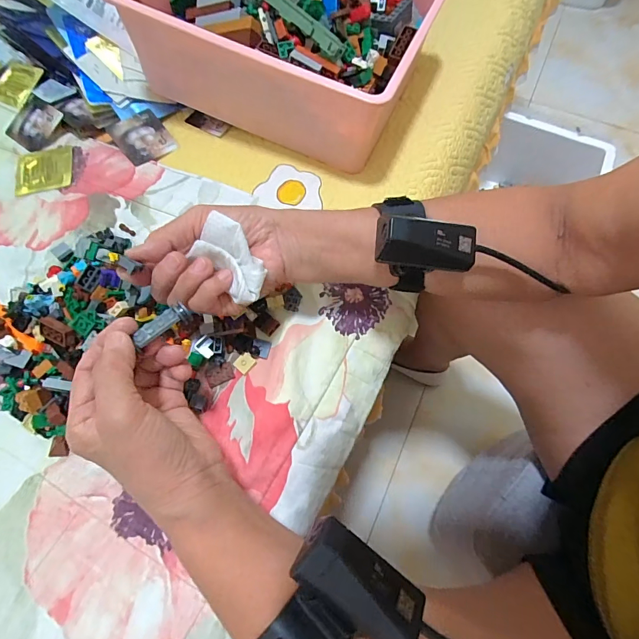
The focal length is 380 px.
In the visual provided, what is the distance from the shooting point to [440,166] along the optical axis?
0.458 metres

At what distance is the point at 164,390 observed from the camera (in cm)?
28.2

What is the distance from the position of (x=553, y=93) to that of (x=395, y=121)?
1035 mm

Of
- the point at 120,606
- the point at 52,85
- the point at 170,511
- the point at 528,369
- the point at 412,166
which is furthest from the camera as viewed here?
the point at 52,85

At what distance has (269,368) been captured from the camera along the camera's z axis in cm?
34.4

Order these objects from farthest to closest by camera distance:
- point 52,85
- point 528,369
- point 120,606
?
point 52,85 → point 528,369 → point 120,606

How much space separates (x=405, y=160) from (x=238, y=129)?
0.204 meters

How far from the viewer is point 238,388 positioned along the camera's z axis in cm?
34.1

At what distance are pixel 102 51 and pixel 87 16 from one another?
0.037 m

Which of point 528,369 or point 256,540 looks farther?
point 528,369

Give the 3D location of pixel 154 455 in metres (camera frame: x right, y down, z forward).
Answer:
(-0.093, 0.076, 0.215)

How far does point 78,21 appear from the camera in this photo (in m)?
0.446

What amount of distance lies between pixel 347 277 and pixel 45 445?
291mm

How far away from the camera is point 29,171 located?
1.463ft

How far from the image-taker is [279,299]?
367 millimetres

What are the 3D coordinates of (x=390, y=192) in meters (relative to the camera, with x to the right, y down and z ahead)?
(0.079, -0.141, 0.427)

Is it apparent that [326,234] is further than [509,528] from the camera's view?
No

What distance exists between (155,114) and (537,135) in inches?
30.90

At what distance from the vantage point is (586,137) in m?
0.809

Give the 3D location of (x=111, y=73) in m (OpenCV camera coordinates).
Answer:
(-0.247, -0.292, 0.454)

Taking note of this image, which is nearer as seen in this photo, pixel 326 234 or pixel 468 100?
pixel 326 234

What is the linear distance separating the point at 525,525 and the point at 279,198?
0.484 metres

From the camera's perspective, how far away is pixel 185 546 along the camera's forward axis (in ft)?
0.684
